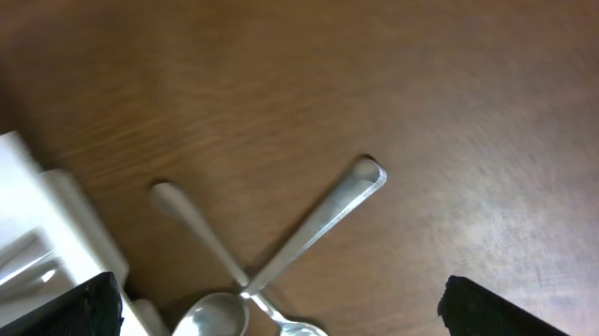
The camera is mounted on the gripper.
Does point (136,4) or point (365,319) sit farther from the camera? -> point (365,319)
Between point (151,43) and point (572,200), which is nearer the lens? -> point (151,43)
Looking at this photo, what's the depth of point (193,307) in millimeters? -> 232 millimeters
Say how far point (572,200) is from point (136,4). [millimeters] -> 262 millimeters
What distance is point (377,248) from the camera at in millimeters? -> 219 millimeters
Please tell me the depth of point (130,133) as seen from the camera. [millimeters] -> 194 millimeters
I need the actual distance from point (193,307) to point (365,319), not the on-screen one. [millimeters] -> 117 millimeters
